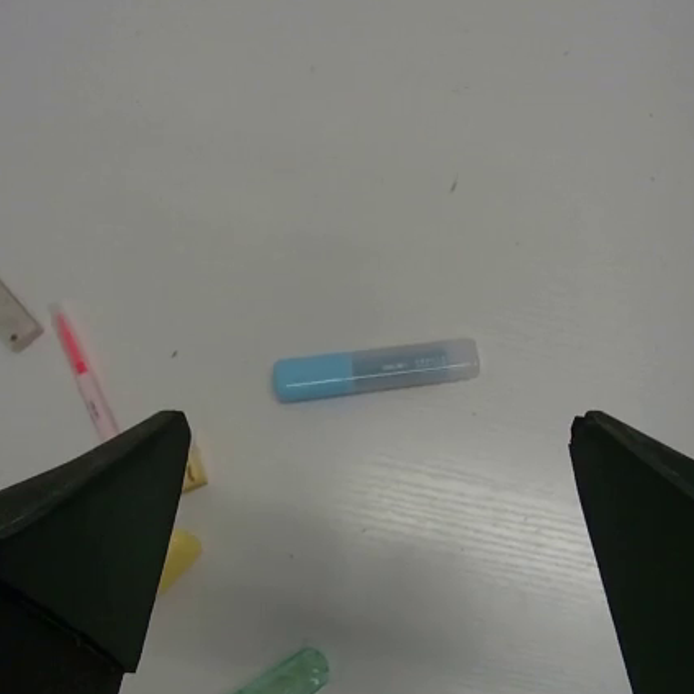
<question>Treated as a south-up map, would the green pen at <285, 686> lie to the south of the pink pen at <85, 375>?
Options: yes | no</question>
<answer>no</answer>
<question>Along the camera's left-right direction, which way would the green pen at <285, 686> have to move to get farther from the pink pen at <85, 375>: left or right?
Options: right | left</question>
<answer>right</answer>
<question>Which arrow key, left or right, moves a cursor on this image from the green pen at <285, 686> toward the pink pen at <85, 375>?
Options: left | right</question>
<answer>left</answer>
